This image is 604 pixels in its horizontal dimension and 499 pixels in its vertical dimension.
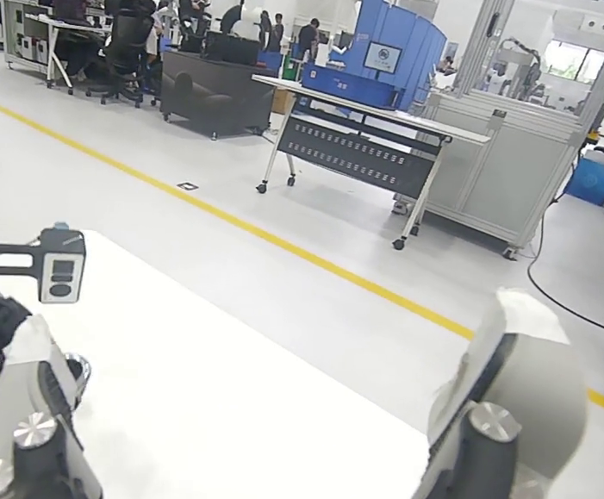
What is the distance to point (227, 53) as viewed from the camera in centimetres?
409.3

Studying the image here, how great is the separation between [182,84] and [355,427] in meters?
4.320

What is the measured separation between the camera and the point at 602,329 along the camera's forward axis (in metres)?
2.259

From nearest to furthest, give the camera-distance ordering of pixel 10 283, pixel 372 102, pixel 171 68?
1. pixel 10 283
2. pixel 372 102
3. pixel 171 68

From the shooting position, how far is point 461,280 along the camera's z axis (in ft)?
8.022

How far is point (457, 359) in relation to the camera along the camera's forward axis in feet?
5.744

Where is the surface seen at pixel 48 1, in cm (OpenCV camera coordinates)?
(-278.9, -280.8, 445.3)

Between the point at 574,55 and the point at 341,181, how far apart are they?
5.843ft

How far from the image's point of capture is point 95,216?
2.179 metres

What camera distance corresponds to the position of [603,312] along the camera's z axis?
2436mm

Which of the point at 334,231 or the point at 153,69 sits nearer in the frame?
the point at 334,231

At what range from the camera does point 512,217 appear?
2895 millimetres

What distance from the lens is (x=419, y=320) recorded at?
197.3 centimetres

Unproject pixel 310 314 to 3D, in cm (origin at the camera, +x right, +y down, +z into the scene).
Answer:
(5.4, 28.2, 180.9)

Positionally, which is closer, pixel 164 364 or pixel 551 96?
pixel 164 364

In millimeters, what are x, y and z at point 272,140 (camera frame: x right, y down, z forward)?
(-280, -1159, 4570)

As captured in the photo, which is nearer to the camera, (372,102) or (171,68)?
(372,102)

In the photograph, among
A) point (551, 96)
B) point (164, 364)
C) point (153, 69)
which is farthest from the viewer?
point (153, 69)

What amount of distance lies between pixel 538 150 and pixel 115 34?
417.5cm

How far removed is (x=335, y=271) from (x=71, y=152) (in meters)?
2.217

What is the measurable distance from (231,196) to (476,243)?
5.552 feet

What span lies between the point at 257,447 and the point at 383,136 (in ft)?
8.266

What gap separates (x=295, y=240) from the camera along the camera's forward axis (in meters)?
2.456
